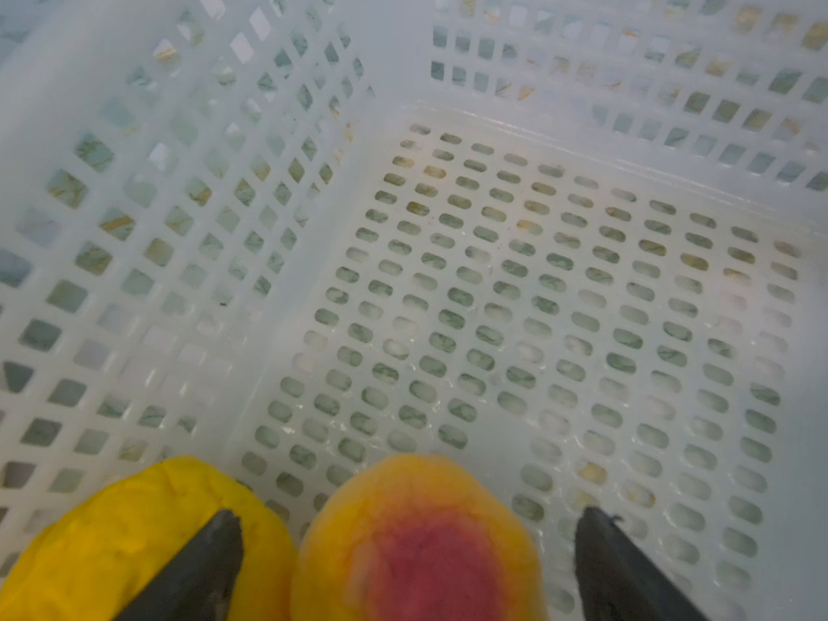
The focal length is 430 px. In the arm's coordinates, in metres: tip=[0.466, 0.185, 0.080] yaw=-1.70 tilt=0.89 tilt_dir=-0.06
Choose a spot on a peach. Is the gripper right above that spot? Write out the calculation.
Peach: pixel (421, 571)
Spot straight below the gripper: (401, 529)
Offset right in the picture ≈ 0.005 m
Offset up in the picture ≈ -0.006 m
Picture right, in the arm's axes = (cos(yaw), sin(yaw)) = (cos(-1.70), sin(-1.70)) = (-0.129, -0.992)
Picture up, in the arm's axes = (-sin(yaw), cos(yaw)) = (0.992, -0.129)
Move = offset right · picture right + offset up · picture up = 0.005 · (-0.129, -0.992) + (-0.006) · (0.992, -0.129) = (-0.007, -0.004) m
Target = tip + move = (0.466, 0.185) + (-0.007, -0.004) = (0.459, 0.181) m
Length of the move = √((-0.007)² + (-0.004)²) = 0.008 m
Lined up (within 0.02 m)? 0.008 < 0.02, so yes
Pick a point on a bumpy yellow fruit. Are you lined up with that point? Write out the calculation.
Bumpy yellow fruit: pixel (115, 552)
Spot straight below the gripper: (401, 529)
Offset right in the picture ≈ -0.061 m
Offset up in the picture ≈ -0.003 m
Picture right, in the arm's axes = (cos(yaw), sin(yaw)) = (cos(-1.70), sin(-1.70)) = (-0.129, -0.992)
Picture up, in the arm's axes = (-sin(yaw), cos(yaw)) = (0.992, -0.129)
Move = offset right · picture right + offset up · picture up = -0.061 · (-0.129, -0.992) + (-0.003) · (0.992, -0.129) = (0.005, 0.061) m
Target = tip + move = (0.466, 0.185) + (0.005, 0.061) = (0.471, 0.246) m
Length of the move = √(0.005² + 0.061²) = 0.061 m
Lined up (within 0.02 m)? 0.061 ≥ 0.02, so no
